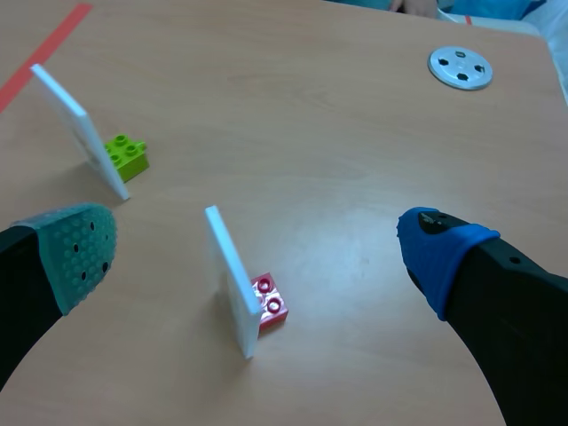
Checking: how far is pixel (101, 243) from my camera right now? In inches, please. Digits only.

4.1

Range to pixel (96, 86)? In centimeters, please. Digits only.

36.8

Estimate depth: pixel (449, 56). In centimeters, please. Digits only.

43.1

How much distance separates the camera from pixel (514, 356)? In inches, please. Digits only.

2.8

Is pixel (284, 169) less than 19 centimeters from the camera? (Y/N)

N

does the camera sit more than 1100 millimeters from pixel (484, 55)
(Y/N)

N

